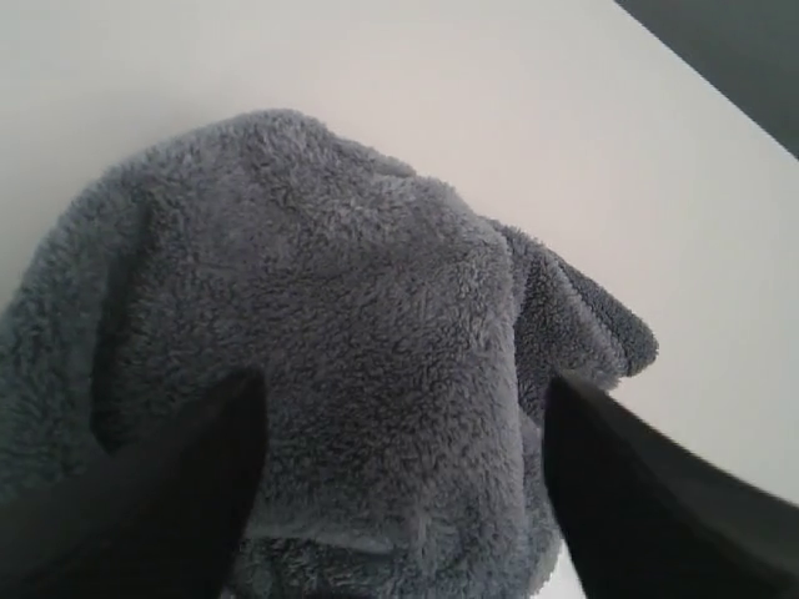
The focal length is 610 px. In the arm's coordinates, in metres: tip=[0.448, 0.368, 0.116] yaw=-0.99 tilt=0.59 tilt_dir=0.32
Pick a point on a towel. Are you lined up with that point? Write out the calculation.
Towel: pixel (406, 323)
Going straight down, the gripper lands at: (379, 439)
Error right in the picture ~ 0.007 m
Error up in the picture ~ 0.029 m
Picture right, in the arm's axes = (cos(yaw), sin(yaw)) = (cos(-0.99), sin(-0.99)) = (0.549, -0.836)
Picture up, in the arm's axes = (-sin(yaw), cos(yaw)) = (0.836, 0.549)
Move = error right * picture right + error up * picture up = 0.007 * (0.549, -0.836) + 0.029 * (0.836, 0.549) = (0.028, 0.010) m
Target = tip + move = (0.448, 0.368) + (0.028, 0.010) = (0.476, 0.378) m
Distance to move = sqrt(0.028**2 + 0.010**2) = 0.030 m
Lined up (within 0.02 m)? 0.030 >= 0.02, so no
